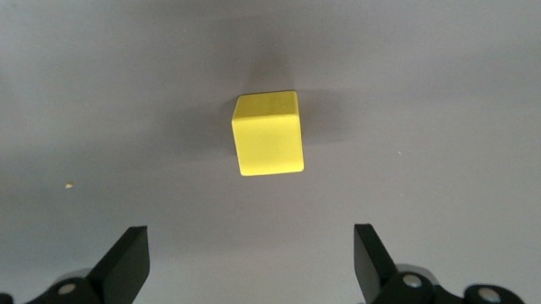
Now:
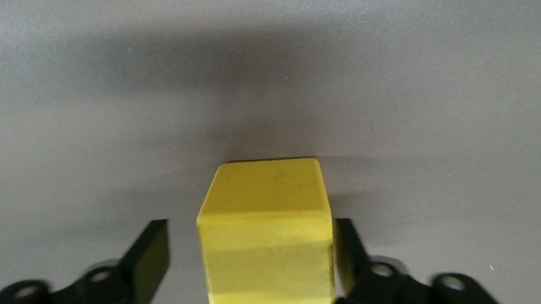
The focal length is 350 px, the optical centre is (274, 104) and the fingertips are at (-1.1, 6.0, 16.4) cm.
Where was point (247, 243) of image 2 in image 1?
[257, 133]
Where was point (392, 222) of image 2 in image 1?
[340, 127]
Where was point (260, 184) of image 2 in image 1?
[262, 104]
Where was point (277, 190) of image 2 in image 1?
[271, 107]
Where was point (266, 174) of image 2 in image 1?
[266, 99]
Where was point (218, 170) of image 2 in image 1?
[238, 99]
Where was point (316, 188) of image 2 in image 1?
[293, 104]
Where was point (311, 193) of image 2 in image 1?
[290, 107]
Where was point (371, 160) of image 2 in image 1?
[330, 91]
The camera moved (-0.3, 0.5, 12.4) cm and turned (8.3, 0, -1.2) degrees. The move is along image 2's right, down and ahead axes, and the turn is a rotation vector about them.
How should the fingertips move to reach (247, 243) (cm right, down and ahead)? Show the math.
In image 1: (257, 133)
Lens distortion: small
Corrected for the turn = (257, 133) rotated by (-8.3, 0, 1.2) degrees = (255, 185)
Shift in y = 185 - 243 = -58 px
Pixels from centre = 185 - 104 = 81 px
Depth = (focal length · move down - pixels from centre · move ahead) / shift = (350 · 0.5 - 81 · 12.4) / (-58) = (175 - 1004.4) / (-58) = -829.4 / (-58) = 14.3 cm
Right of the camera = (x - centre x) · depth / focal length = (247 - 274) · 14.3 / 350 = -1.1 cm
Down from the camera = (y - centre y) · depth / focal length = (243 - 104) · 14.3 / 350 = 5.7 cm
From the fingertips = (right, down, depth) - fingertips = (-1.1, 5.7, 14.3) - (-1.1, 6.0, 16.4) = (0.0, -0.3, -2.1) cm
Would the fingertips close on that exact spot? yes
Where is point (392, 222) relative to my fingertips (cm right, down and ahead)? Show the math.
In image 1: (340, 127)
Lens distortion: small
Corrected for the turn = (340, 127) rotated by (-8.3, 0, 1.2) degrees = (340, 180)
Shift in x = 340 - 392 = -52 px
Pixels from centre = 340 - 274 = 66 px
Depth = (focal length · move right - pixels from centre · move ahead) / shift = (350 · (-0.3) - 66 · 12.4) / (-52) = (-105 - 818.4) / (-52) = -923.4 / (-52) = 17.8 cm
Right of the camera = (x - centre x) · depth / focal length = (392 - 274) · 17.8 / 350 = 6.0 cm
Down from the camera = (y - centre y) · depth / focal length = (222 - 104) · 17.8 / 350 = 6.0 cm
From the fingertips = (right, down, depth) - fingertips = (6.0, 6.0, 17.8) - (-1.1, 6.0, 16.4) = (7.1, 0.0, 1.4) cm
Would the fingertips close on that exact spot? no
